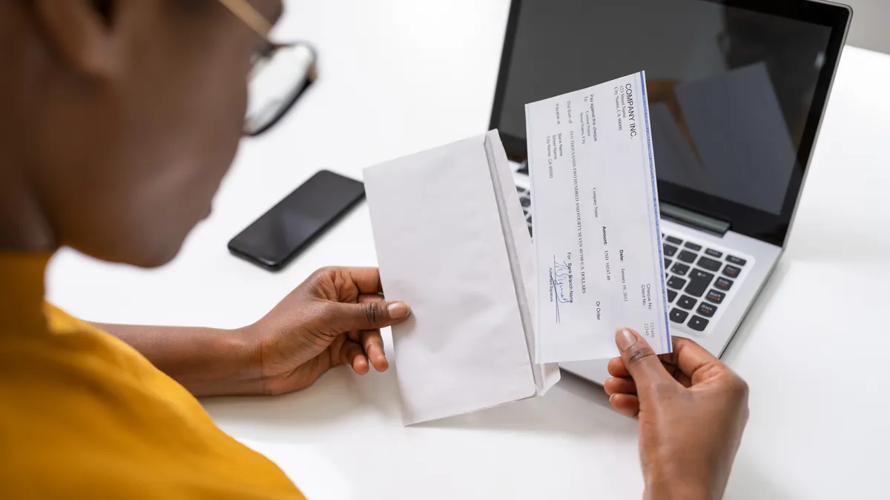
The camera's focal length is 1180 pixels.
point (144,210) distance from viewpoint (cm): 67.5
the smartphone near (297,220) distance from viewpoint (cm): 111.1
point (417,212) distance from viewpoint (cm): 93.1
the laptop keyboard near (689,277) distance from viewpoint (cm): 98.3
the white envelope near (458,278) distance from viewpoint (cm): 91.9
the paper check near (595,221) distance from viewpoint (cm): 85.1
